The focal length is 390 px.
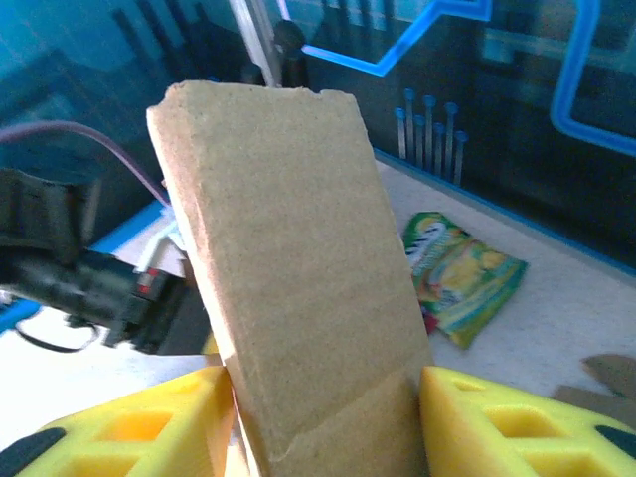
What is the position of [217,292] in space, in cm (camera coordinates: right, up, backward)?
(-1.9, -1.0, -7.4)

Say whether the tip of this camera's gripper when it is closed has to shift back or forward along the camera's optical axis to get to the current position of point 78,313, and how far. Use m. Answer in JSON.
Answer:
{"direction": "forward", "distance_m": 0.219}

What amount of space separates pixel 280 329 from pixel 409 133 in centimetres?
59.8

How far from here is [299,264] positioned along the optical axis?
86 millimetres

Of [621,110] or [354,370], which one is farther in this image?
[621,110]

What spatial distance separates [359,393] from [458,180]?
57.3cm

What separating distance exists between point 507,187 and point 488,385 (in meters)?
0.530

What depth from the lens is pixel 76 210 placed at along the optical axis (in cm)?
28.8

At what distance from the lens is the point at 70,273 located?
0.990 ft

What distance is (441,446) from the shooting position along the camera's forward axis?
0.078 meters

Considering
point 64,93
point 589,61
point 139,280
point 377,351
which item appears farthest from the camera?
point 64,93

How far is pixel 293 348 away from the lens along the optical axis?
81mm

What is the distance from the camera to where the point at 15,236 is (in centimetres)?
27.8

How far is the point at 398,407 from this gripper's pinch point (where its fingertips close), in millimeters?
20

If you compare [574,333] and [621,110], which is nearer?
[621,110]

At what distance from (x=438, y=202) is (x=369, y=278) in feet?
1.731

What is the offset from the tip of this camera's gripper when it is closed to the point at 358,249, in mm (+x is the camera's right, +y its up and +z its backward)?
(8, 33, -5)

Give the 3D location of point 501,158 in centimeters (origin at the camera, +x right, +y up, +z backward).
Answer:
(24.4, 11.3, -51.9)

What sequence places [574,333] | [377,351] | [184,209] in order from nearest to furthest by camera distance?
1. [184,209]
2. [377,351]
3. [574,333]

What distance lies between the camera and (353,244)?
0.319ft

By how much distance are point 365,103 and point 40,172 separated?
1.684ft

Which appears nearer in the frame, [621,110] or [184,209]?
[184,209]

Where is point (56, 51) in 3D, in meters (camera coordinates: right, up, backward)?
(-0.380, 0.276, -0.556)

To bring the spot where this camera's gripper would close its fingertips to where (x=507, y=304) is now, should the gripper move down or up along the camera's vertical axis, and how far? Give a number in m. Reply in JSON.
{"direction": "down", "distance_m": 0.041}

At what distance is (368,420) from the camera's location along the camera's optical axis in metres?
0.089

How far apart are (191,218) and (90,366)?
606 mm

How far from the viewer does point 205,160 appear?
0.249 ft
